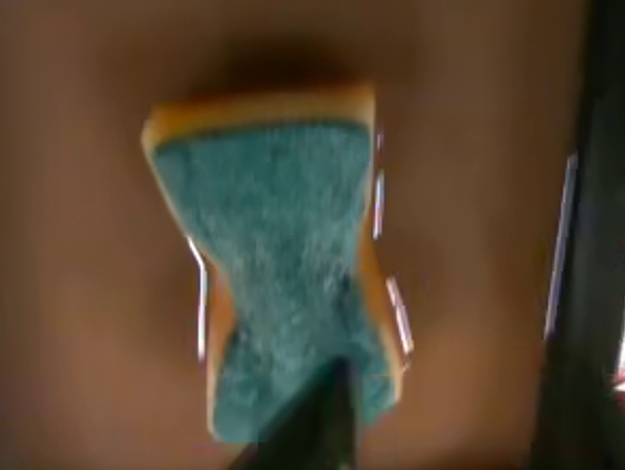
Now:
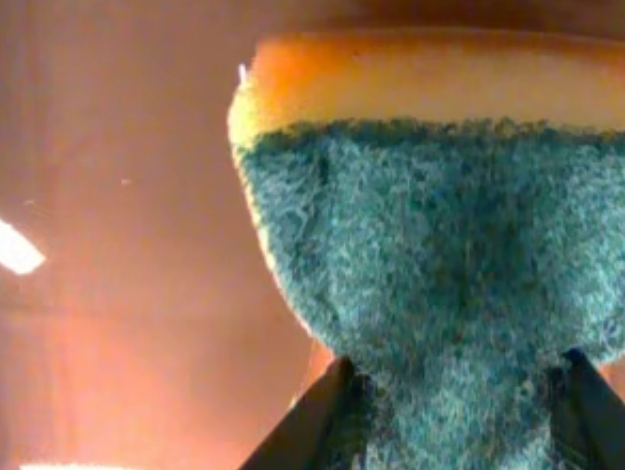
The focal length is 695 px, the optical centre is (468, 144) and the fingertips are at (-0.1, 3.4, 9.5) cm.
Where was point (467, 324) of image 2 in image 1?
[262, 214]
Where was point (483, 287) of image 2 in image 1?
[265, 195]
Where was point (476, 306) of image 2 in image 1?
[264, 204]
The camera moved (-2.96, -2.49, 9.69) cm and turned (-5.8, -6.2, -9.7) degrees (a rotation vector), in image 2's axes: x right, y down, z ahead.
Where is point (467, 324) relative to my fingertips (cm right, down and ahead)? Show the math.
Same point in image 1: (262, 214)
Lens distortion: small
With the camera's turn undone = (262, 214) rotated by (5.8, 6.2, 9.7) degrees = (339, 114)
Parallax in y = 114 - 324 = -210 px
Pixels from centre = 114 - 144 = -30 px
Depth = (focal length × move down - pixels from centre × move ahead) / parallax = (695 × (-2.49) - (-30) × 9.69) / (-210) = (-1730.55 - (-290.7)) / (-210) = -1439.85 / (-210) = 6.9 cm
Right of the camera = (x - centre x) × depth / focal length = (467 - 468) × 6.9 / 695 = 0.0 cm
Down from the camera = (y - centre y) × depth / focal length = (324 - 144) × 6.9 / 695 = 1.8 cm
From the fingertips = (right, down, depth) - fingertips = (0.0, 1.8, 6.9) - (-0.1, 3.4, 9.5) = (0.1, -1.6, -2.6) cm
Between the fingers? no
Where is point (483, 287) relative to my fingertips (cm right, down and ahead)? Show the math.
Same point in image 1: (265, 195)
Lens distortion: small
With the camera's turn undone = (265, 195) rotated by (5.8, 6.2, 9.7) degrees = (345, 97)
Parallax in y = 97 - 287 = -190 px
Pixels from centre = 97 - 144 = -47 px
Depth = (focal length × move down - pixels from centre × move ahead) / parallax = (695 × (-2.49) - (-47) × 9.69) / (-190) = (-1730.55 - (-455.43)) / (-190) = -1275.12 / (-190) = 6.7 cm
Right of the camera = (x - centre x) × depth / focal length = (483 - 468) × 6.7 / 695 = 0.1 cm
Down from the camera = (y - centre y) × depth / focal length = (287 - 144) × 6.7 / 695 = 1.4 cm
From the fingertips = (right, down, depth) - fingertips = (0.1, 1.4, 6.7) - (-0.1, 3.4, 9.5) = (0.2, -2.0, -2.8) cm
Between the fingers? no
